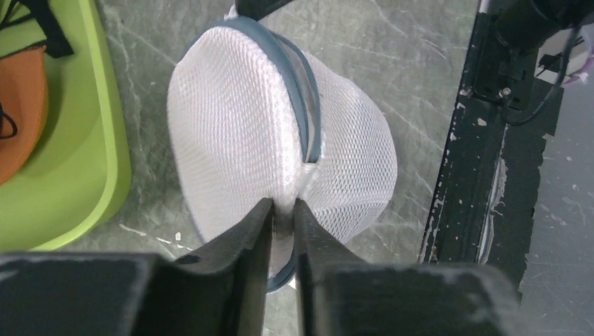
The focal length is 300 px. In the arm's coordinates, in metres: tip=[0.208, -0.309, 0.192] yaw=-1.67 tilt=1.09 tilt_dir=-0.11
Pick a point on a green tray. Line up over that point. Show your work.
Green tray: pixel (64, 192)
Where the gripper would land: (283, 205)
Offset right in the image ≈ -0.235 m
Offset up in the image ≈ 0.024 m
Image right, in the arm's axes = (cos(yaw), sin(yaw)) = (cos(-1.67), sin(-1.67)) = (-0.099, -0.995)
Image up, in the arm's axes = (-sin(yaw), cos(yaw)) = (0.995, -0.099)
Move = offset right · image right + offset up · image up = -0.235 · (-0.099, -0.995) + 0.024 · (0.995, -0.099) = (0.047, 0.231) m
New position = tip + move = (0.208, -0.309) + (0.047, 0.231) = (0.255, -0.078) m
Length of the move = √(0.047² + 0.231²) = 0.236 m
Lined up before moving (within 0.02 m)? 0.236 ≥ 0.02, so no
